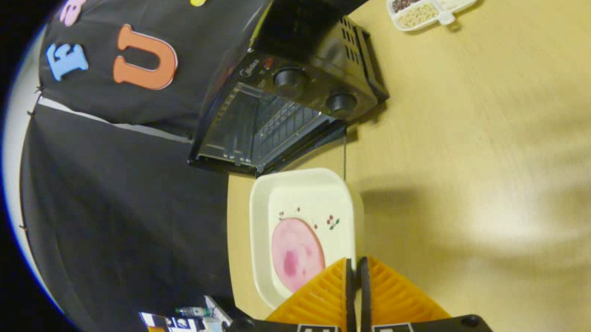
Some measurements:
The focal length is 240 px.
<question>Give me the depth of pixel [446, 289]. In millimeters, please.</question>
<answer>171 mm</answer>
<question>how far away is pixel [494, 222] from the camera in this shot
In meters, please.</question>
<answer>0.150 m</answer>
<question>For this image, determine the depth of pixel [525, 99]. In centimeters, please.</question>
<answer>13.6 cm</answer>
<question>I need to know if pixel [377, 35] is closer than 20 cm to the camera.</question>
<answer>no</answer>
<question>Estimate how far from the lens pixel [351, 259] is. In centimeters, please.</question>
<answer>12.9 cm</answer>
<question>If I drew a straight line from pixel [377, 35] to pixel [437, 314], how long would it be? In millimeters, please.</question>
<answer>446 mm</answer>
